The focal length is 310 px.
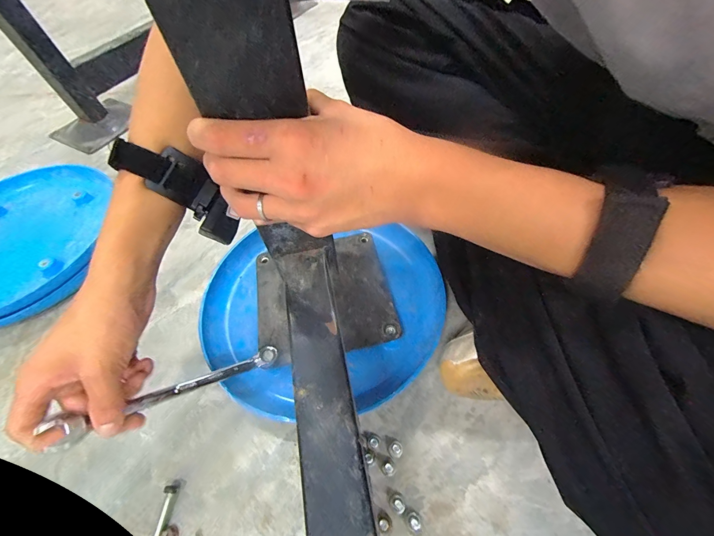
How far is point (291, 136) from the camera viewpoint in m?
0.16

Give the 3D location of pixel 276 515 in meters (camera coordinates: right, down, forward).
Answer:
(-0.076, 0.230, 0.289)

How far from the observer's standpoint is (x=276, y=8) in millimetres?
142

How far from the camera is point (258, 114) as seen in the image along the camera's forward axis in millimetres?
176

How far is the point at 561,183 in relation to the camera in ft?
0.52

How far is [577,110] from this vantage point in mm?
331

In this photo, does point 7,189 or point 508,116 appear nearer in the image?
point 508,116

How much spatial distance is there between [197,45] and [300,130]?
0.190 feet

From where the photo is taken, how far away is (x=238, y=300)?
16.09 inches

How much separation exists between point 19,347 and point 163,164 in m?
0.39

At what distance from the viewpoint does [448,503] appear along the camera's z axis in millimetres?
285

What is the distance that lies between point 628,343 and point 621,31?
17.5 cm

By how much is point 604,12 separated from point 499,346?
0.703 ft

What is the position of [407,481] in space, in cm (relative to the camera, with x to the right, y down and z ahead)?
(4.9, 20.5, 29.6)

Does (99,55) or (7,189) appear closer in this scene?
(7,189)

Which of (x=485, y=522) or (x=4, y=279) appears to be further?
(x=4, y=279)

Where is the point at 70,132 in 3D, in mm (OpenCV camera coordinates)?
(-638, -302, 689)

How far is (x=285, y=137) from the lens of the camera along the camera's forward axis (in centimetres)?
16.1

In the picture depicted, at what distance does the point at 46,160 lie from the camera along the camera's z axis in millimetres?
663

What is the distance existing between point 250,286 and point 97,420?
0.722 ft

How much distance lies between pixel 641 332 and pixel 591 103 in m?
0.28

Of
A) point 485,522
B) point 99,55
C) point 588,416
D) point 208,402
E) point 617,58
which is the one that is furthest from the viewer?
point 99,55

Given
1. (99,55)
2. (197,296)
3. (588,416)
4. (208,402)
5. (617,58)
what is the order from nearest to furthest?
1. (588,416)
2. (617,58)
3. (208,402)
4. (197,296)
5. (99,55)
